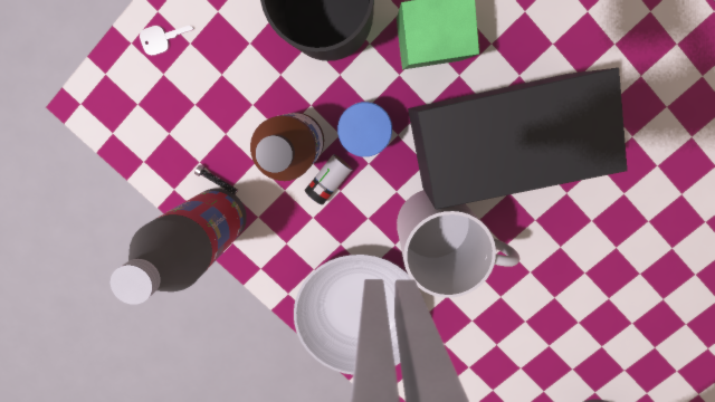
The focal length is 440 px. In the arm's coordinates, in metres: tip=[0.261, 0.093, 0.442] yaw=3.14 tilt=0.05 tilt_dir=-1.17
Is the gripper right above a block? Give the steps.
Block: at (437, 31)
Going straight down, the gripper lands at: (374, 155)
Offset right in the image ~ 0.051 m
Offset up in the image ~ 0.116 m
Image right, in the arm's axes = (cos(yaw), sin(yaw)) = (cos(3.14), sin(3.14)) = (-1.000, 0.002)
Image up, in the arm's axes = (-sin(yaw), cos(yaw)) = (-0.002, -1.000)
Move = offset right * image right + offset up * image up = 0.051 * (-1.000, 0.002) + 0.116 * (-0.002, -1.000) = (-0.051, -0.116) m
Goal = tip + move = (0.261, 0.093) + (-0.051, -0.116) = (0.210, -0.023) m
Distance to move = sqrt((-0.051)**2 + (-0.116)**2) = 0.127 m
Lined up (within 0.02 m)? 0.127 >= 0.02, so no
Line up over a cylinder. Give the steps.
Cylinder: at (364, 128)
Going straight down, the gripper lands at: (374, 155)
Offset right in the image ~ -0.010 m
Offset up in the image ~ 0.032 m
Image right, in the arm's axes = (cos(yaw), sin(yaw)) = (cos(3.14), sin(3.14)) = (-1.000, 0.002)
Image up, in the arm's axes = (-sin(yaw), cos(yaw)) = (-0.002, -1.000)
Move = offset right * image right + offset up * image up = -0.010 * (-1.000, 0.002) + 0.032 * (-0.002, -1.000) = (0.010, -0.032) m
Goal = tip + move = (0.261, 0.093) + (0.010, -0.032) = (0.271, 0.061) m
Distance to move = sqrt(0.010**2 + (-0.032)**2) = 0.034 m
Lined up already (within 0.02 m)? 0.034 >= 0.02, so no
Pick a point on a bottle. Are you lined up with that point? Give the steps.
Bottle: at (286, 145)
Going straight down, the gripper lands at: (374, 155)
Offset right in the image ~ -0.073 m
Offset up in the image ~ 0.024 m
Image right, in the arm's axes = (cos(yaw), sin(yaw)) = (cos(3.14), sin(3.14)) = (-1.000, 0.002)
Image up, in the arm's axes = (-sin(yaw), cos(yaw)) = (-0.002, -1.000)
Move = offset right * image right + offset up * image up = -0.073 * (-1.000, 0.002) + 0.024 * (-0.002, -1.000) = (0.073, -0.024) m
Goal = tip + move = (0.261, 0.093) + (0.073, -0.024) = (0.334, 0.069) m
Distance to move = sqrt(0.073**2 + (-0.024)**2) = 0.077 m
Lined up (within 0.02 m)? 0.077 >= 0.02, so no
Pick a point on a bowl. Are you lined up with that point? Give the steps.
Bowl: at (340, 308)
Going straight down, the gripper lands at: (374, 155)
Offset right in the image ~ -0.038 m
Offset up in the image ~ -0.179 m
Image right, in the arm's axes = (cos(yaw), sin(yaw)) = (cos(3.14), sin(3.14)) = (-1.000, 0.002)
Image up, in the arm's axes = (-sin(yaw), cos(yaw)) = (-0.002, -1.000)
Move = offset right * image right + offset up * image up = -0.038 * (-1.000, 0.002) + (-0.179) * (-0.002, -1.000) = (0.038, 0.179) m
Goal = tip + move = (0.261, 0.093) + (0.038, 0.179) = (0.299, 0.272) m
Distance to move = sqrt(0.038**2 + 0.179**2) = 0.183 m
Lined up (within 0.02 m)? 0.183 >= 0.02, so no
